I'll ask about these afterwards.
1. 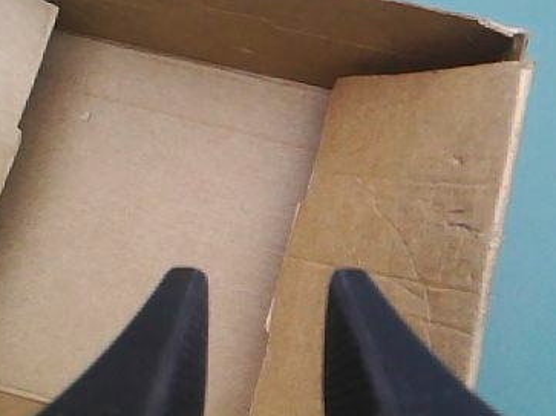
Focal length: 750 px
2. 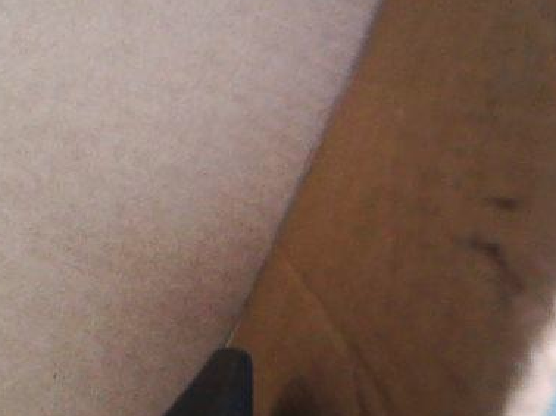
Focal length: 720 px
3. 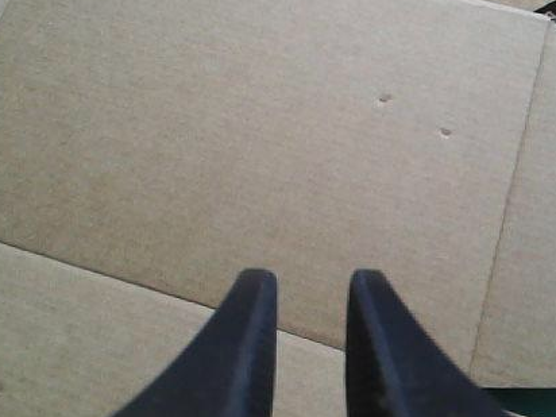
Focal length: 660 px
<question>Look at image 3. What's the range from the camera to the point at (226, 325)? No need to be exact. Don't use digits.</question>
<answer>Ninety-eight millimetres</answer>
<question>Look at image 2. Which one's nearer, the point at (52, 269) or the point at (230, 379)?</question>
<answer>The point at (230, 379)</answer>
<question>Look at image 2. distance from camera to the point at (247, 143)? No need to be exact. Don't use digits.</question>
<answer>One hundred sixty-three millimetres</answer>
